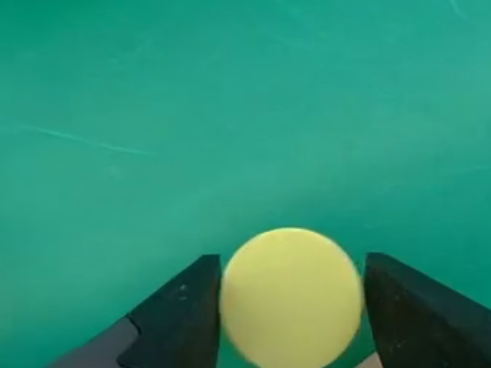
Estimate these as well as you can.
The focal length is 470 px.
the yellow cylinder located at (288, 299) camera range ... 10.5 cm
gripper-frame in-plane end effector move to the yellow cylinder located at (288, 299) ... 0.1 cm left, 0.2 cm down
